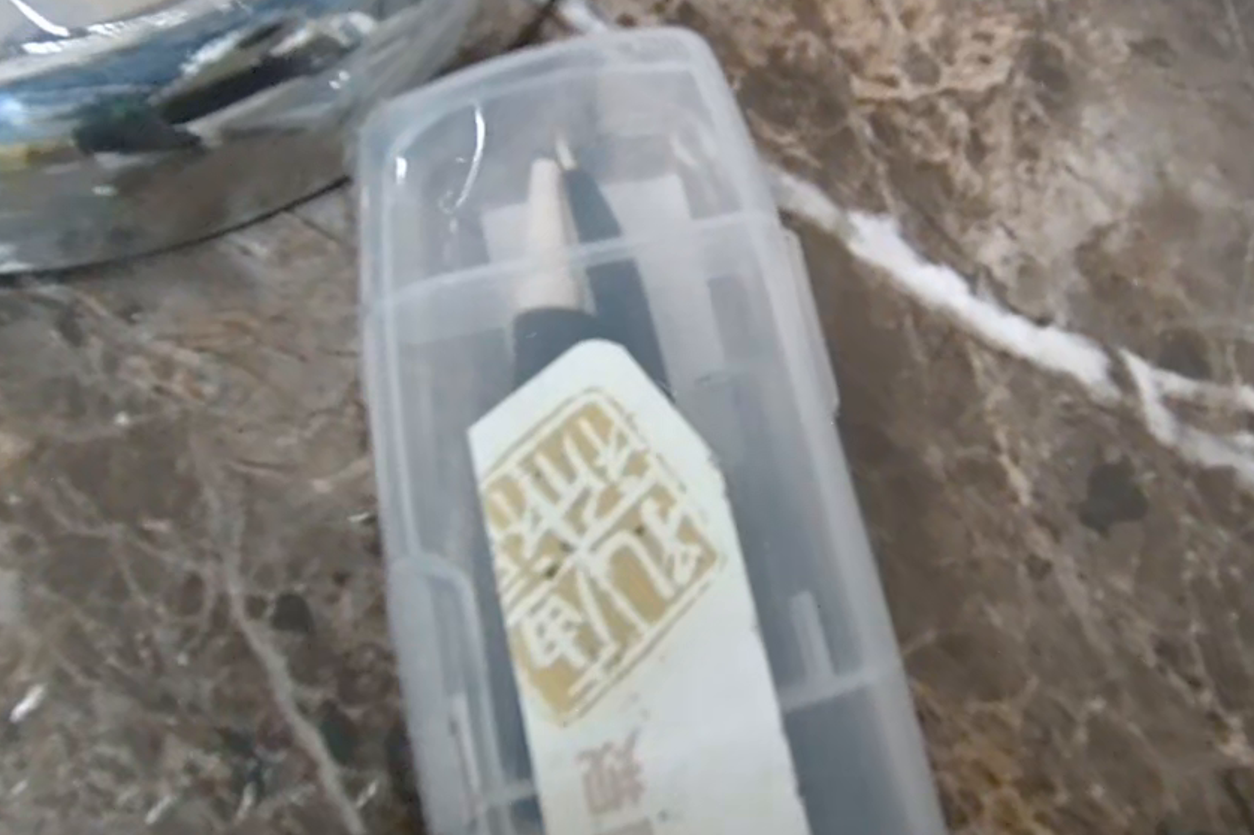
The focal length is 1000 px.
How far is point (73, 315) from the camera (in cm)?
10.8
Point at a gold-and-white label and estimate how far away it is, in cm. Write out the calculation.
Location: (677, 834)
Edges: (544, 818), (793, 766)
Size in pixels = √((793 − 544)² + (818 − 766)²) = 254 px
Real size ≈ 2.2 cm
Depth = focal length × real size ÷ size in pixels = 1000 × 2.2 ÷ 254 = 8.7 cm
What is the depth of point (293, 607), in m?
0.10
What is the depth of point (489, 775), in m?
0.09
